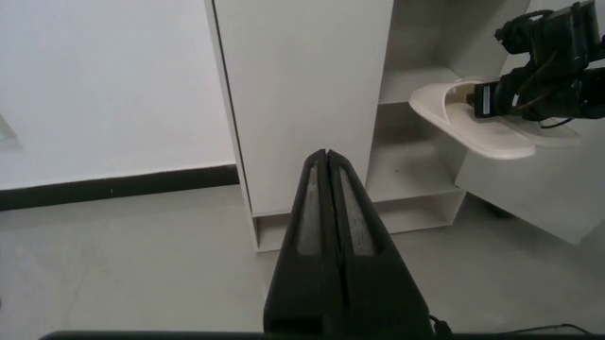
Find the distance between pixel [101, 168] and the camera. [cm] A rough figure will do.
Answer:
73
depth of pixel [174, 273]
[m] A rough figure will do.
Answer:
0.64
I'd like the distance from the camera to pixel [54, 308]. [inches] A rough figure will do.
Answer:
24
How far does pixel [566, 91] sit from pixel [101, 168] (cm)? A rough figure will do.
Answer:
85
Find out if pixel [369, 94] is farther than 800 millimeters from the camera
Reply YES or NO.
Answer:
NO
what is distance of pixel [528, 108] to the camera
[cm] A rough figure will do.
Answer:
32
